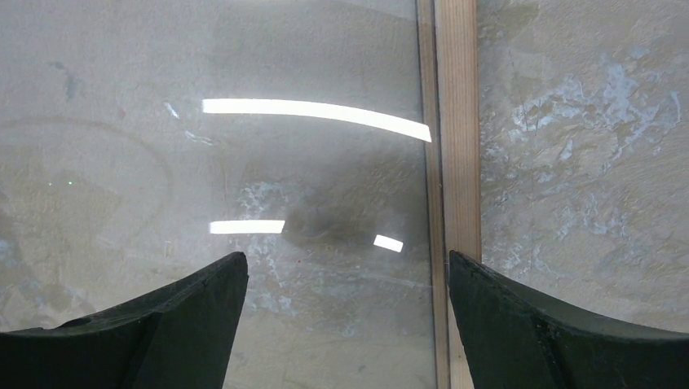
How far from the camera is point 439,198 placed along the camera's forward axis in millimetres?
165

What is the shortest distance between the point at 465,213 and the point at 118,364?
13.2 centimetres

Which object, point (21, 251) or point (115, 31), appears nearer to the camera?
point (115, 31)

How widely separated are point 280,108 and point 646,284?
0.630 ft

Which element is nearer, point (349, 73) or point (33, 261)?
point (349, 73)

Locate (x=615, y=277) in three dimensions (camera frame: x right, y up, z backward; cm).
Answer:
(12.9, -3.9, -16.4)

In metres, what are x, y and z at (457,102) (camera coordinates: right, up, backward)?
(0.047, 0.039, -0.147)

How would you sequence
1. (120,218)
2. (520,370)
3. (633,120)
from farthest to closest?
(120,218)
(633,120)
(520,370)

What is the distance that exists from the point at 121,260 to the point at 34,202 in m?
0.056

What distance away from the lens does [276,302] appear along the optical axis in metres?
0.190

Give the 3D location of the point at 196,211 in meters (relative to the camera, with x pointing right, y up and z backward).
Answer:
(-0.076, -0.009, -0.183)

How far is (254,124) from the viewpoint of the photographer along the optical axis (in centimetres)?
16.8

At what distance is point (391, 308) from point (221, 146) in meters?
0.118

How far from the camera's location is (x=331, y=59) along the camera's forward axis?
6.18 inches

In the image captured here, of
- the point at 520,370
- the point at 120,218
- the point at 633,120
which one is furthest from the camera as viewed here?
the point at 120,218

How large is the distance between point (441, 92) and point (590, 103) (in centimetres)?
6.4

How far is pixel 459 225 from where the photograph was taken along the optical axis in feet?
0.511

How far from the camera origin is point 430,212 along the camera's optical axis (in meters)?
0.168

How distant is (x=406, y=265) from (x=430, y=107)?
0.253 ft

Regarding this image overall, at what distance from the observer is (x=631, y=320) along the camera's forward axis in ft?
0.550

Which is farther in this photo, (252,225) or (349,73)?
(252,225)

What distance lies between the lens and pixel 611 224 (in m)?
0.159

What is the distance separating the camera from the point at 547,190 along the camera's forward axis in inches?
6.26
